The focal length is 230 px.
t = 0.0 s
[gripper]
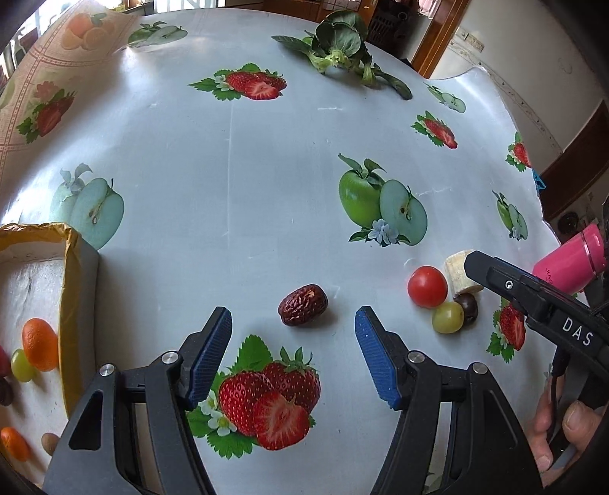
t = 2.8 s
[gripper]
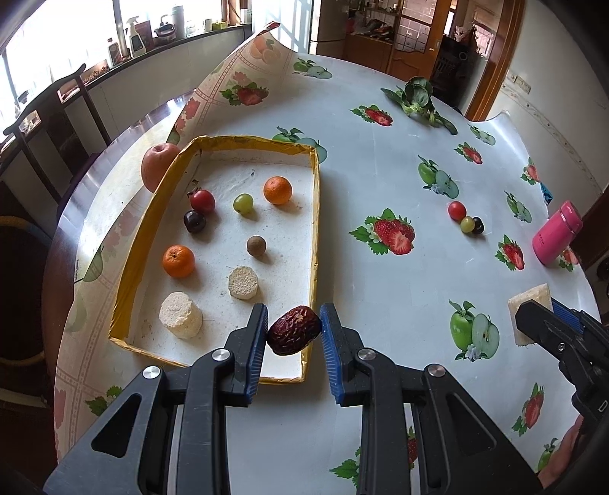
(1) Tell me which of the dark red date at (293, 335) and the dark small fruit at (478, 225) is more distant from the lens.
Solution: The dark small fruit.
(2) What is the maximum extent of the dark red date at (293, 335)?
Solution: 29mm.
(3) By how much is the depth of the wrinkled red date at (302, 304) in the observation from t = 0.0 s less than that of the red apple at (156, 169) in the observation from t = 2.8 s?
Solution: 134mm.
